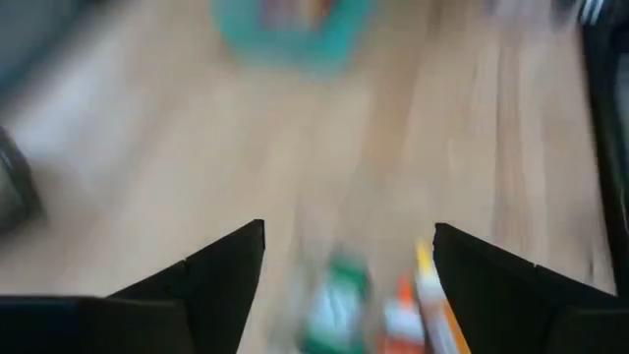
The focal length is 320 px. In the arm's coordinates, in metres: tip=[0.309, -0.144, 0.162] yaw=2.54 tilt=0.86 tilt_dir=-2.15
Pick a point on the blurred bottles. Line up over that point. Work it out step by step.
Blurred bottles: at (334, 296)
Going straight down, the gripper lands at: (337, 306)
Offset right in the picture ≈ -0.002 m
Offset up in the picture ≈ 0.008 m
Picture right, in the arm's axes = (cos(yaw), sin(yaw)) = (cos(2.54), sin(2.54)) = (-0.824, 0.566)
Picture up, in the arm's axes = (-sin(yaw), cos(yaw)) = (-0.566, -0.824)
Move = offset right · picture right + offset up · picture up = -0.002 · (-0.824, 0.566) + 0.008 · (-0.566, -0.824) = (-0.003, -0.008) m
Target = tip + move = (0.309, -0.144) + (-0.003, -0.008) = (0.306, -0.152) m
Length of the move = √((-0.003)² + (-0.008)²) = 0.009 m
Lined up before moving (within 0.02 m)? 0.009 < 0.02, so yes
